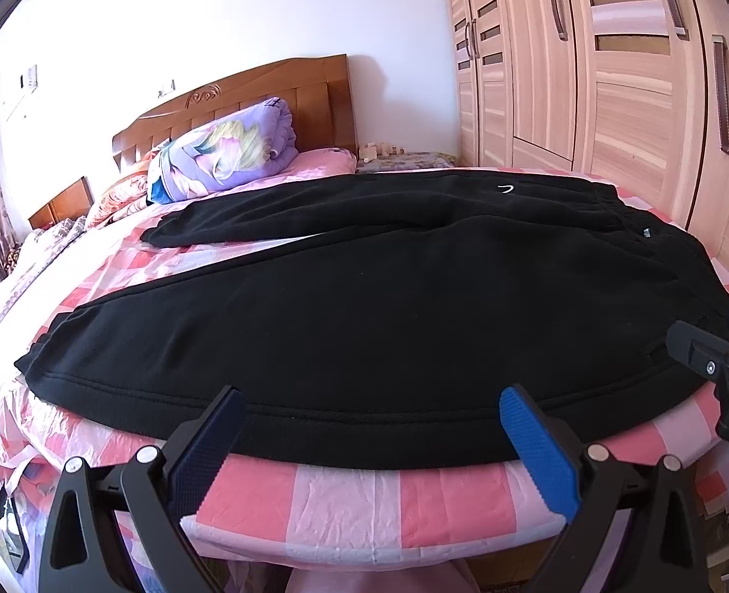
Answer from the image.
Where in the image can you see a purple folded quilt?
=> (225, 153)
